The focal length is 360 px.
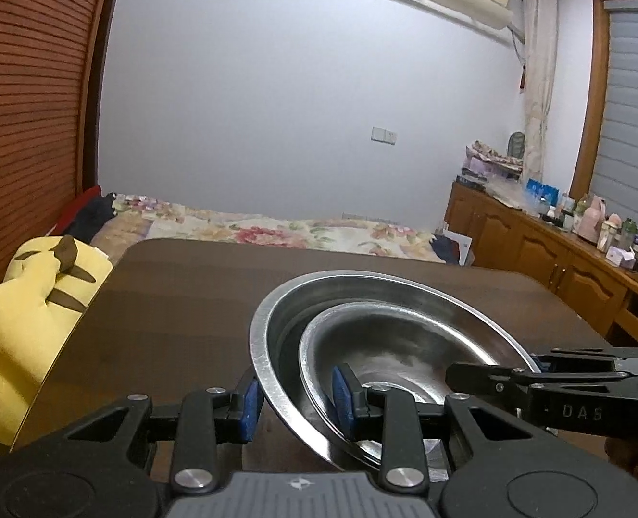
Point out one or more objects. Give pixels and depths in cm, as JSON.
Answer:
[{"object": "dark wooden table", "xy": [184, 303], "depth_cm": 31.5}, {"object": "large steel bowl", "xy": [273, 313], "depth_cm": 17.0}, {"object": "floral cover", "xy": [280, 233], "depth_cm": 135.3}, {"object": "yellow plush toy", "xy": [11, 337], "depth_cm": 27.8}, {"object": "cluttered sideboard", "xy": [578, 255], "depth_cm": 127.5}, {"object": "smaller steel bowl", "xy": [395, 341], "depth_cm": 22.0}]

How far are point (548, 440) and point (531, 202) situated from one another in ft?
7.019

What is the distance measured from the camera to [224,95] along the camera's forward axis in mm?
1914

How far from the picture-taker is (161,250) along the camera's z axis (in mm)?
415

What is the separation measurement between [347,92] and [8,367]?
2167 millimetres

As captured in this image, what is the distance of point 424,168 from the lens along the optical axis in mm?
2300

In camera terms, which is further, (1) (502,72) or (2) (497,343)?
(1) (502,72)

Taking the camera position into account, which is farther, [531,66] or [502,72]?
[502,72]

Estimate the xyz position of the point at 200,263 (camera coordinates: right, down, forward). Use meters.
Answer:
(-0.137, 0.004, 0.399)

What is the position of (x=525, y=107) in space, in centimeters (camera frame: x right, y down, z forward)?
(137.6, -103.8, 194.6)

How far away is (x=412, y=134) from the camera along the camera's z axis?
219.6 cm

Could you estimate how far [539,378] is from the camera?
15.8 cm

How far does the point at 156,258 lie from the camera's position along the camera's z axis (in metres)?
0.394

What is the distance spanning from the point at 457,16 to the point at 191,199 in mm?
2200

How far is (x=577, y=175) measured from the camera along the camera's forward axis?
1658 millimetres

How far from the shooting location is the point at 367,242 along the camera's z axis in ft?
4.627

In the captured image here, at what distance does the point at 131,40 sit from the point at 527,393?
7.872ft

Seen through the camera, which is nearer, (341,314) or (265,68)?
(341,314)
